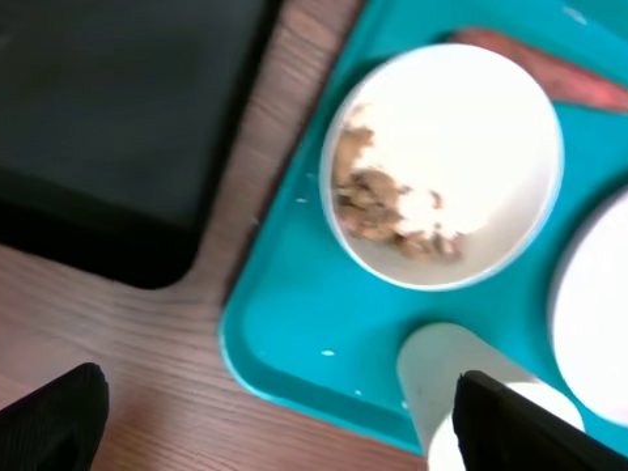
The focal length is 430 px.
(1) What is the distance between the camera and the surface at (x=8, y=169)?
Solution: 22.4 centimeters, roughly.
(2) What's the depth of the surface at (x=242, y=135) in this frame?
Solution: Somewhere near 24.2 centimeters.
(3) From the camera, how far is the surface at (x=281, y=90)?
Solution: It's roughly 23.9 centimeters from the lens.
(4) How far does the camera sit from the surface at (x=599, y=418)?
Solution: About 33.2 centimeters.
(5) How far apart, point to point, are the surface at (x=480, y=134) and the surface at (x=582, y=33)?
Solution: It comes to 9.0 centimeters.
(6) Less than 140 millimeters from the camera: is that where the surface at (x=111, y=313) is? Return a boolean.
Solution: False
